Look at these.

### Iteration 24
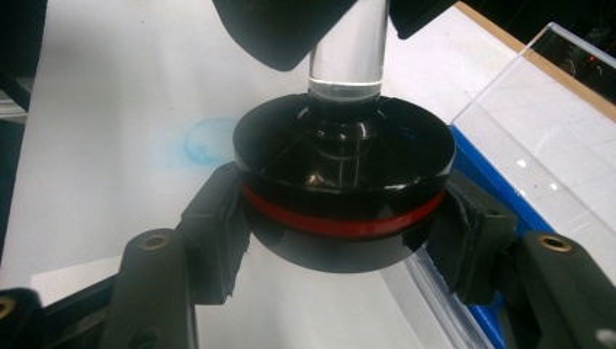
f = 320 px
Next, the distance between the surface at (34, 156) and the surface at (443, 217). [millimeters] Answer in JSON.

{"estimate_mm": 203}

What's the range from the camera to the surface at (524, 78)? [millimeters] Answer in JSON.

{"estimate_mm": 209}


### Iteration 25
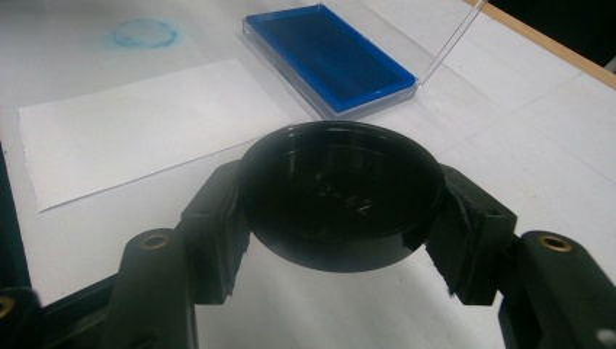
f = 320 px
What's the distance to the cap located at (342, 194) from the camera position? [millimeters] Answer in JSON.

{"estimate_mm": 89}

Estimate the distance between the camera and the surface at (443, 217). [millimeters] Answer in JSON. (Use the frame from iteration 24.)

{"estimate_mm": 88}

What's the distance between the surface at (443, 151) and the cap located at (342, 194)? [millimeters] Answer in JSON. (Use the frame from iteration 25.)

{"estimate_mm": 166}


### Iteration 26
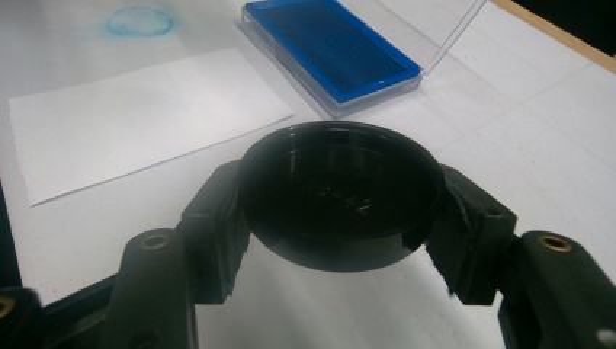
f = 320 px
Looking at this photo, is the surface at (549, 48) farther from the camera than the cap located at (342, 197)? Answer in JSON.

{"estimate": true}

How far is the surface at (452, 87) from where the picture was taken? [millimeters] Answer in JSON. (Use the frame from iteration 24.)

{"estimate_mm": 305}


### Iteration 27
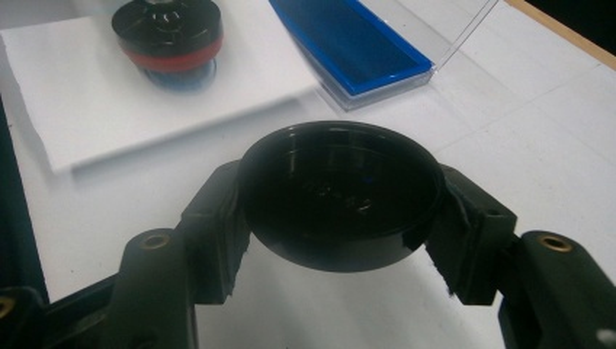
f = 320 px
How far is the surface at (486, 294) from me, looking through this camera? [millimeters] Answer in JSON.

{"estimate_mm": 69}

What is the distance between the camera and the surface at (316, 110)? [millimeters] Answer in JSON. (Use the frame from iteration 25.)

{"estimate_mm": 231}


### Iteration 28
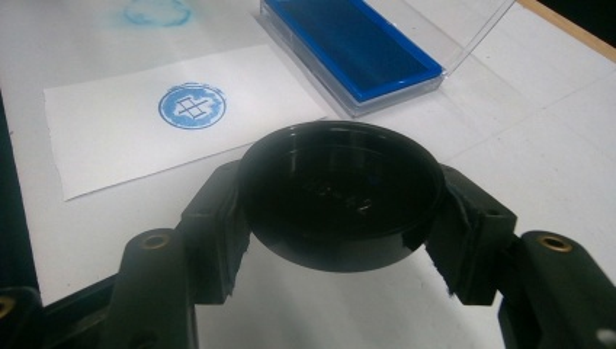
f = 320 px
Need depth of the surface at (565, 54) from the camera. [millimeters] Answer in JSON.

{"estimate_mm": 317}

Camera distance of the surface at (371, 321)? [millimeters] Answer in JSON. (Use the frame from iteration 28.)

{"estimate_mm": 139}

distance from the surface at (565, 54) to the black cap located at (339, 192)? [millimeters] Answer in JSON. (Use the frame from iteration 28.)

{"estimate_mm": 365}

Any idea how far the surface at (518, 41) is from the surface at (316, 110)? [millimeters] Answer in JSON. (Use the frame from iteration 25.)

{"estimate_mm": 297}

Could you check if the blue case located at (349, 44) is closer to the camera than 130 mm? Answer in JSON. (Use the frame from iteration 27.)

{"estimate": false}

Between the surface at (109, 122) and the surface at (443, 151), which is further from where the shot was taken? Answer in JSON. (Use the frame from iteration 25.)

{"estimate": "surface at (443, 151)"}

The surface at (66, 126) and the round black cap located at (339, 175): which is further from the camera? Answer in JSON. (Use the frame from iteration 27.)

{"estimate": "surface at (66, 126)"}

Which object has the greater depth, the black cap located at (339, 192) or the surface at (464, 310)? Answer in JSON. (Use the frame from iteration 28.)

{"estimate": "surface at (464, 310)"}

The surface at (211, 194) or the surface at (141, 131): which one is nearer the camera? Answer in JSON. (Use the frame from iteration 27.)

{"estimate": "surface at (211, 194)"}

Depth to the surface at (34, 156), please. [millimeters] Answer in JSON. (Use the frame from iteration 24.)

{"estimate_mm": 168}

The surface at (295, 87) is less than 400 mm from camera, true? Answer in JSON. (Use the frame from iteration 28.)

{"estimate": true}

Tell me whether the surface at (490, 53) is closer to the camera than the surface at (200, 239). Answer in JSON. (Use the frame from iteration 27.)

{"estimate": false}

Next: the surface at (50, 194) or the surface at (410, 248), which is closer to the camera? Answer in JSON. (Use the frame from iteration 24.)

{"estimate": "surface at (410, 248)"}

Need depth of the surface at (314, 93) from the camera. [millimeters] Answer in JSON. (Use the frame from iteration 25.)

{"estimate_mm": 226}

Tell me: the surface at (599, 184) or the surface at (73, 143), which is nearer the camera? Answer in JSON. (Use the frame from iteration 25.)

{"estimate": "surface at (73, 143)"}

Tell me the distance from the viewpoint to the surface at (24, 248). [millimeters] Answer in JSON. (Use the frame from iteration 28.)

{"estimate_mm": 135}

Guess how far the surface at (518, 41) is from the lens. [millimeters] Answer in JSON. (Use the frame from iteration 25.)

{"estimate_mm": 366}

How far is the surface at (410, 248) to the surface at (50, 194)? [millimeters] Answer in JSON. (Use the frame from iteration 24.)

{"estimate_mm": 171}

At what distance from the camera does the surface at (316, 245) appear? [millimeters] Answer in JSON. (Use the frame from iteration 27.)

{"estimate_mm": 66}

